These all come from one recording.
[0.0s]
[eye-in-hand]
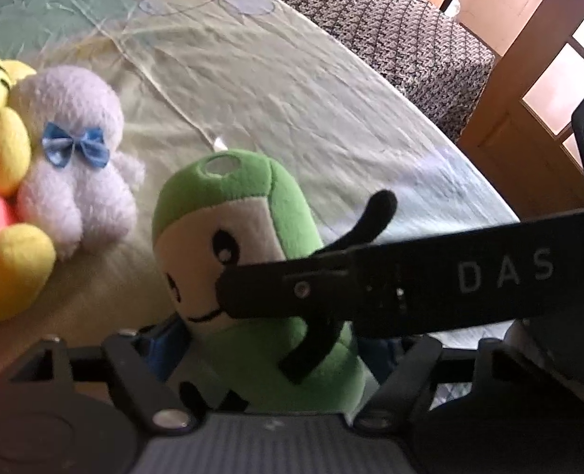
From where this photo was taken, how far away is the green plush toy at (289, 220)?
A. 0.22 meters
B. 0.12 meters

B. 0.12 meters

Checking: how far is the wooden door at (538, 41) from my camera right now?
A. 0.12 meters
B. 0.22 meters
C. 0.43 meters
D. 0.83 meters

D. 0.83 meters

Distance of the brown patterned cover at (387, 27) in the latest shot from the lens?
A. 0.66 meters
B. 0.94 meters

A. 0.66 meters

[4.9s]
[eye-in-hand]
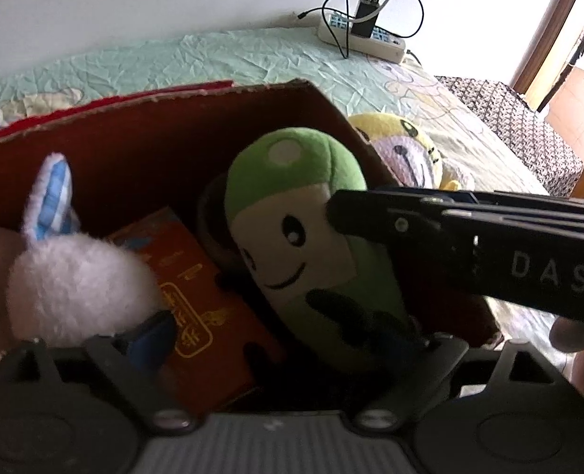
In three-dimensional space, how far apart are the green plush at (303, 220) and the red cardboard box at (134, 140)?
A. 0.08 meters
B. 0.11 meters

B. 0.11 meters

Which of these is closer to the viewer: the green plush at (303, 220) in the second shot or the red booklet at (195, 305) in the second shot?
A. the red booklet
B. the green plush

B. the green plush

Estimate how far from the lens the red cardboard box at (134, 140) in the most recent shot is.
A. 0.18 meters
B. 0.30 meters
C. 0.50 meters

A. 0.18 meters

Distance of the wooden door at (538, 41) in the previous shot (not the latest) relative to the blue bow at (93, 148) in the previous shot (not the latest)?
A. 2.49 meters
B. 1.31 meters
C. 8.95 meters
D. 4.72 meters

B. 1.31 meters

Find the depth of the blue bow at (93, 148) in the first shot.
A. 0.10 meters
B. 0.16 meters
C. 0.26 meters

B. 0.16 meters

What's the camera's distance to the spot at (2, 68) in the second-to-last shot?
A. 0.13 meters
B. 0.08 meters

A. 0.13 meters

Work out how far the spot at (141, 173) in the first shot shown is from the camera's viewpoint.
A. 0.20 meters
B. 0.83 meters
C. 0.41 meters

A. 0.20 meters

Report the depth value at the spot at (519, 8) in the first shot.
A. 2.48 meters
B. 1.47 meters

B. 1.47 meters

